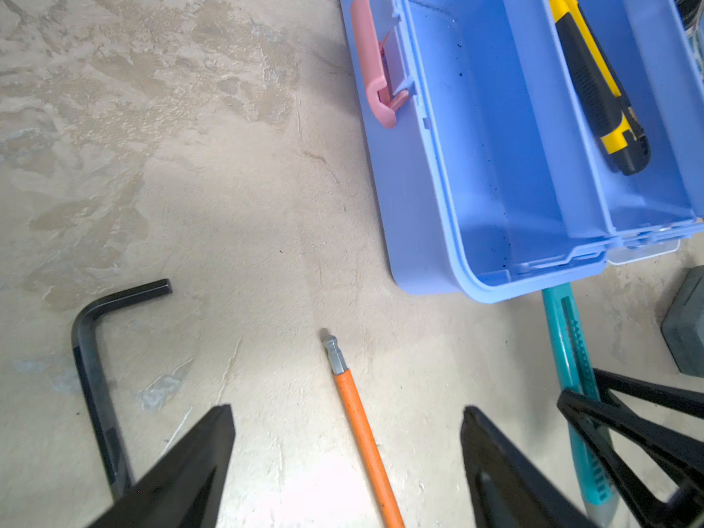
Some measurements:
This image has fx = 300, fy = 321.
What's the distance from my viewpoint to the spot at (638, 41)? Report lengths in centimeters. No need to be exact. It's roughly 21 centimeters from the lens.
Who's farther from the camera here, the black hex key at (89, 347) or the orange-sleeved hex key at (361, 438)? The orange-sleeved hex key, I'd say.
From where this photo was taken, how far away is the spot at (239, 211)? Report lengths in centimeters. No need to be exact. About 18 centimeters.
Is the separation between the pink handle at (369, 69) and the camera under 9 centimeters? Nope.
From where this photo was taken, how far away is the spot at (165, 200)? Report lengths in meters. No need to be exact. The depth is 0.17 meters.
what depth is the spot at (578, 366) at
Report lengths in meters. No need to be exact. Looks like 0.21 meters.
